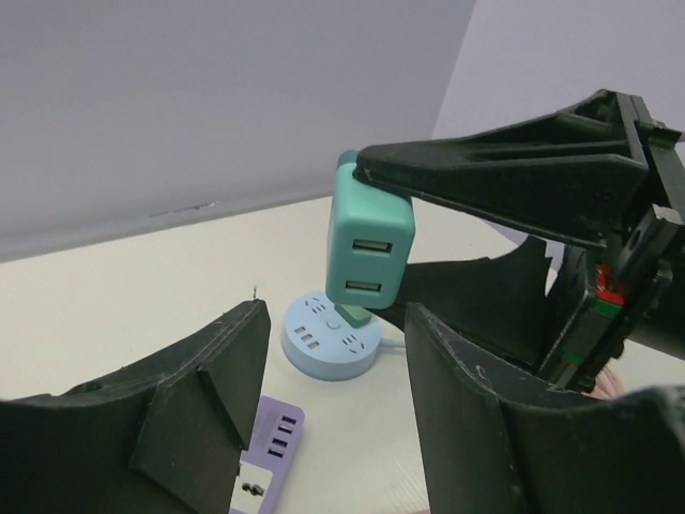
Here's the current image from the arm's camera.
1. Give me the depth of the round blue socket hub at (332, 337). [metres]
0.441 m
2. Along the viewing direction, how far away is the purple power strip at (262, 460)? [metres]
0.326 m
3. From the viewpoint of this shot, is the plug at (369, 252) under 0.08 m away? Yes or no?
no
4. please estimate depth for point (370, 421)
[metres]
0.404 m
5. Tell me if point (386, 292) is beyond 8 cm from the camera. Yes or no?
yes
